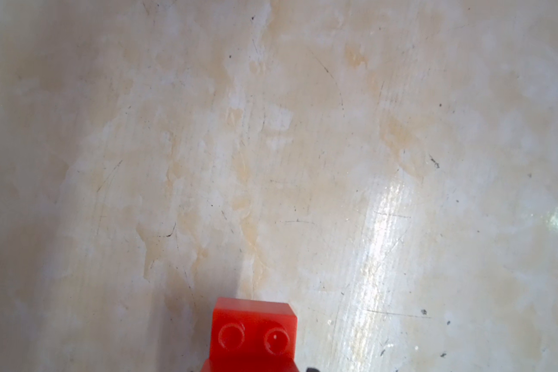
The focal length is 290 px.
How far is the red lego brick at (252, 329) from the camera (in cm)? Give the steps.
Physical size ~ 3.1 cm
Opposite edges: (212, 327), (295, 333)
Size in the image = sqrt((295 - 212)**2 + (333 - 327)**2) = 83 px
Depth = focal length * physical size / size in the image = 290 * 3.1 / 83 = 10.8 cm
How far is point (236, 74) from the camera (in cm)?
16.5
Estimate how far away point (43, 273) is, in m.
0.16
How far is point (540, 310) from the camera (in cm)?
17.0
